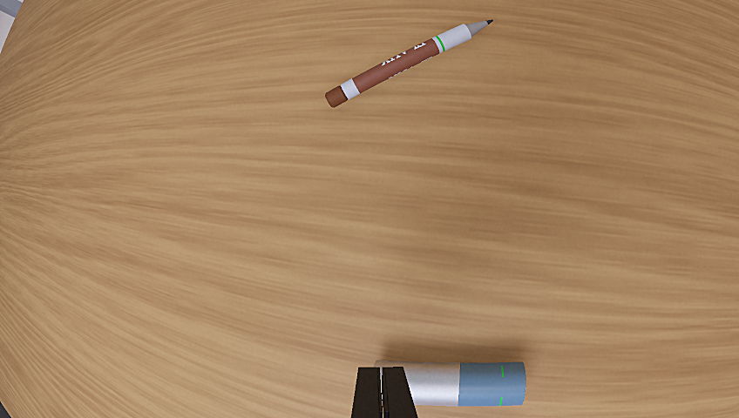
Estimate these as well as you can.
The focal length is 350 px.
Depth estimate for the pen at (x=403, y=62), please.
A. 0.174 meters
B. 0.048 meters
C. 0.091 meters
D. 0.331 meters
-> A. 0.174 meters
Which of the two, the surface at (x=105, y=416) or the battery at (x=463, y=382), is further from the camera?
A. the surface at (x=105, y=416)
B. the battery at (x=463, y=382)
-> A. the surface at (x=105, y=416)
How far does the camera sit from the surface at (x=670, y=8)?
A. 0.262 meters
B. 0.142 meters
-> B. 0.142 meters
Is the surface at (x=664, y=85) less than 0.07 meters from the camera?
A. No
B. Yes
-> A. No
